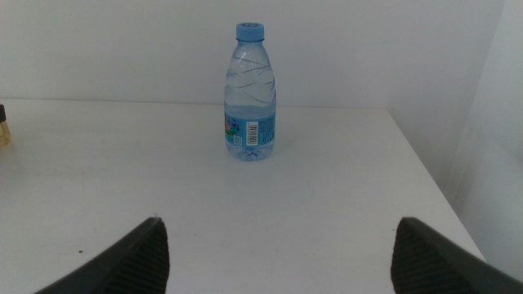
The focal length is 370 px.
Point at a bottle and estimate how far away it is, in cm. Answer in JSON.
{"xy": [249, 102], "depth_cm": 44.2}
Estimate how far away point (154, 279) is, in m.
0.11
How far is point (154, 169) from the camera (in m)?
0.46
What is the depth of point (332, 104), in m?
0.64
